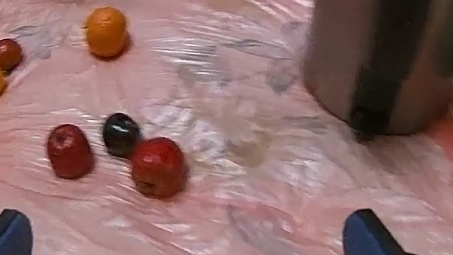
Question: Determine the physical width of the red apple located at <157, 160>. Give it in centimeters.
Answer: About 3.3 centimeters across.

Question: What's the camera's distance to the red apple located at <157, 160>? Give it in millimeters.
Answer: It's roughly 229 millimeters from the lens.

